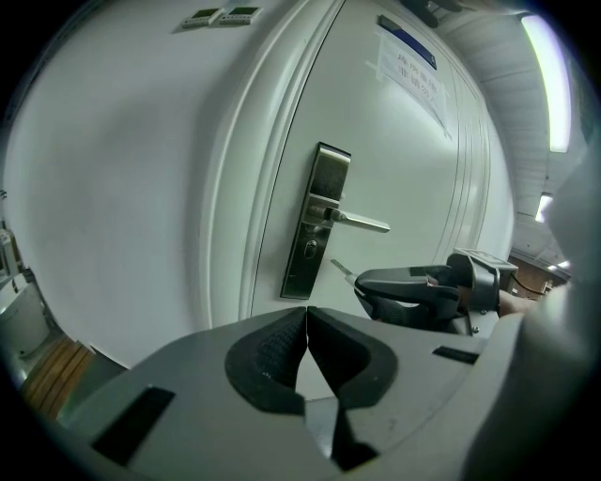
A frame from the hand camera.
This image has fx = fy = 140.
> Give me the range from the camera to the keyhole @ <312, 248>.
27.7 cm
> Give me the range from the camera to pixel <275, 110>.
19.5 cm
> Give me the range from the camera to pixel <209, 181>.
19.6 cm
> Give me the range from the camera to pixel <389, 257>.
34.5 cm
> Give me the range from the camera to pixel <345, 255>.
31.1 cm
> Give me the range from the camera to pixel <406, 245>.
35.0 cm
